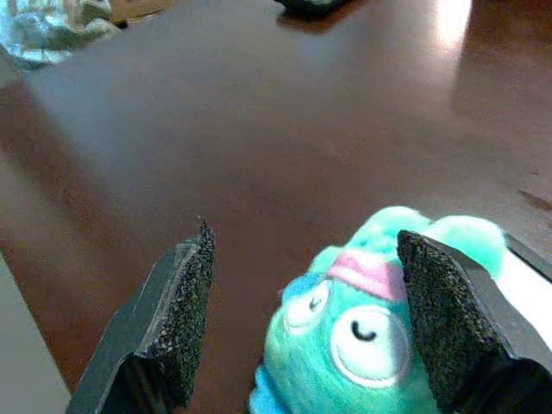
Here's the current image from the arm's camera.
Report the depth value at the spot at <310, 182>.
21.5 cm.
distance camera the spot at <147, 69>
37.1 cm.
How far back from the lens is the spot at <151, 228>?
21.7 cm.
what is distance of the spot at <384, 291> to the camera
10.8 cm.
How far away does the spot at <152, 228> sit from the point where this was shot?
21.6 cm.
